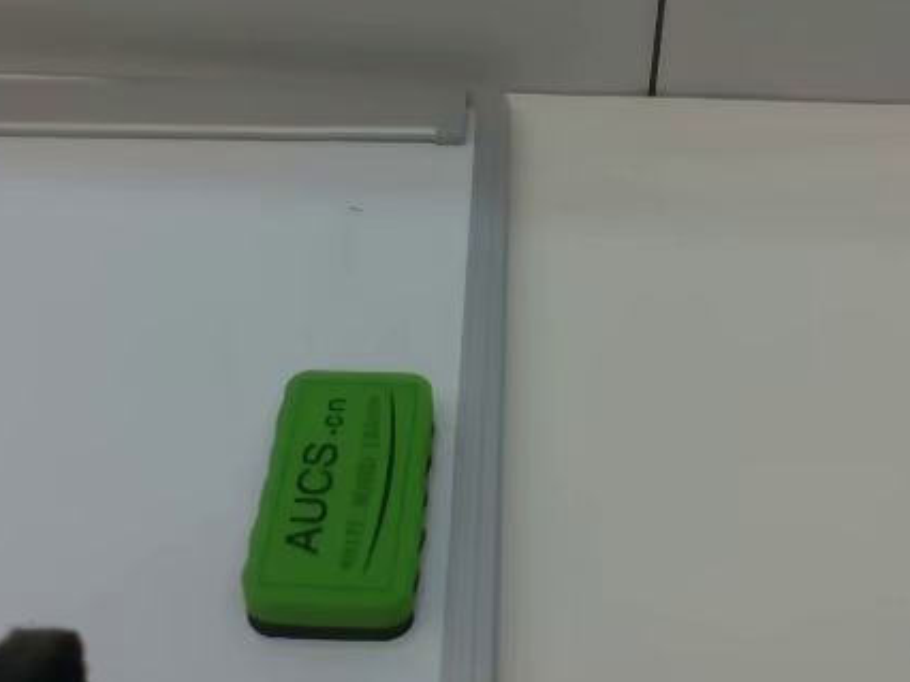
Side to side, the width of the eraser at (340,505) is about 58 mm.
